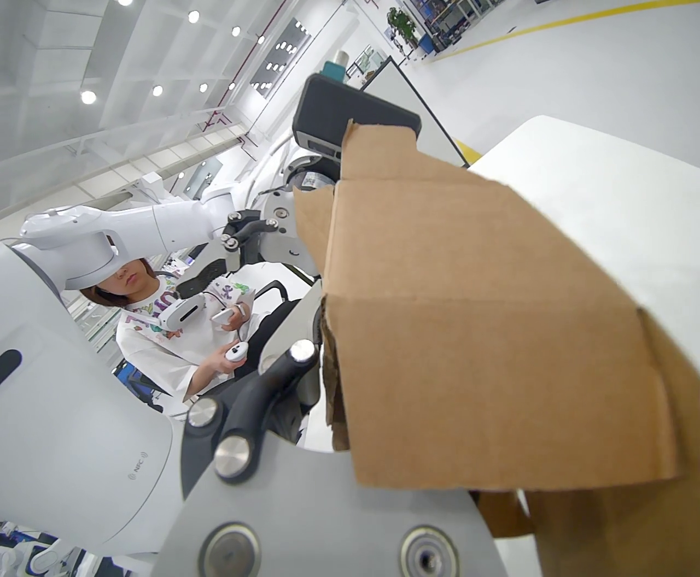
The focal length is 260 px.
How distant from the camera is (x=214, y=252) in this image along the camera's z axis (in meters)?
0.185

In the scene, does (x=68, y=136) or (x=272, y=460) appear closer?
(x=272, y=460)

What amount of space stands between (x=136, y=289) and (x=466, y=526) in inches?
39.11

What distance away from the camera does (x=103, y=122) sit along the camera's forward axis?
4.213 metres

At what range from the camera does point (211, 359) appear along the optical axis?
2.681 ft

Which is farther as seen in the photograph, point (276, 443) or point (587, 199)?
point (587, 199)

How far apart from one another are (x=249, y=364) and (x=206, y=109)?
24.549 feet

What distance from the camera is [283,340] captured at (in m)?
0.091

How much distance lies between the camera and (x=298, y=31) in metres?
5.355

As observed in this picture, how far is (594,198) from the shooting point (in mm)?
285

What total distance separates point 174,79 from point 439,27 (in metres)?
4.918

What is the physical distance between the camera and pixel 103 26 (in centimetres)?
311.8

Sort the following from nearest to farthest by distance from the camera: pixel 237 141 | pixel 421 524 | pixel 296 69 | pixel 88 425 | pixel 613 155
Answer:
pixel 421 524, pixel 613 155, pixel 88 425, pixel 296 69, pixel 237 141

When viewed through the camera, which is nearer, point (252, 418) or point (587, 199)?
point (252, 418)

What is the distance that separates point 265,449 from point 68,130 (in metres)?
6.158

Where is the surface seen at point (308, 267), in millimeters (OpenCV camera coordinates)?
(-29, -6, 221)

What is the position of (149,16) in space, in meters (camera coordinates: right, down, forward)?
(-2.897, -3.866, 3.496)

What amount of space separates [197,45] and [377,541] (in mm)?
7010

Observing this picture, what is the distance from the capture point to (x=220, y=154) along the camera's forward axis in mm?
6179

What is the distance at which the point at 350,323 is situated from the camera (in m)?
0.061

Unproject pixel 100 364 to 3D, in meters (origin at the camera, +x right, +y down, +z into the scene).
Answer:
(-0.364, 0.135, 0.370)

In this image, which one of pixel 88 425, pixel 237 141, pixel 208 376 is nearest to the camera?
pixel 88 425

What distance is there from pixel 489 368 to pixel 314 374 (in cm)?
4.8
